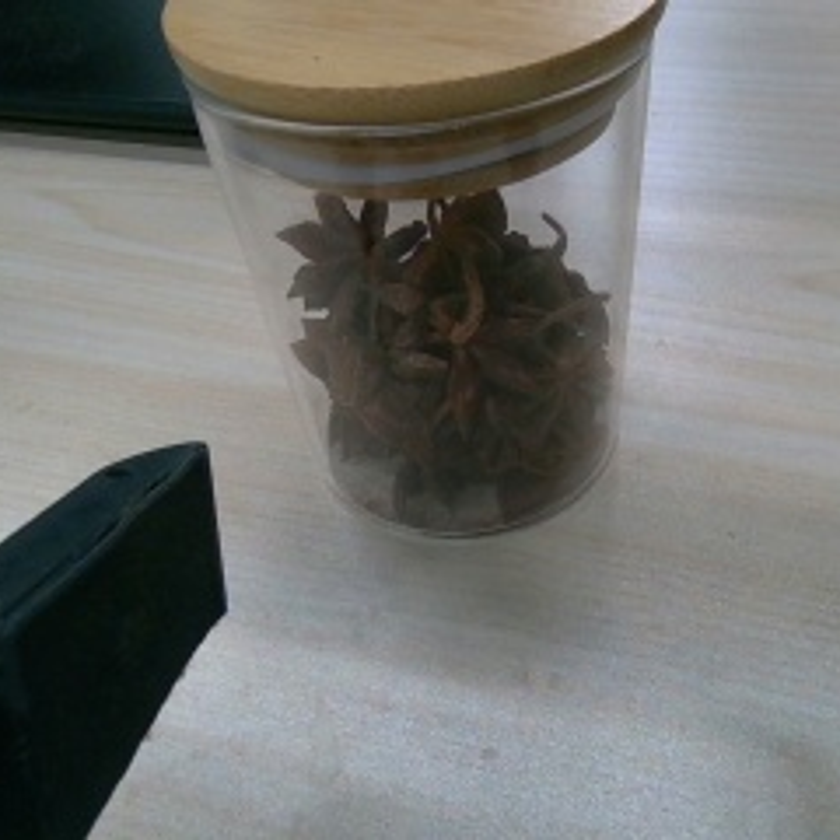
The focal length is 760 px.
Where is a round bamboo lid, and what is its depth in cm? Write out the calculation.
Pixel: (330, 61)
Endpoints: (180, 63), (624, 63)
Size in the image = 624 − 180 = 444 px
Actual size ≈ 5.3 cm
Distance from the camera = focal length × actual size / size in the image = 760 × 5.3 / 444 = 9.1 cm
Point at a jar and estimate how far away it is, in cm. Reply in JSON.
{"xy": [425, 127], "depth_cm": 8.4}
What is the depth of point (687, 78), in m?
0.273
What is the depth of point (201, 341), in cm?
18.7
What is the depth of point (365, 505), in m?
0.147
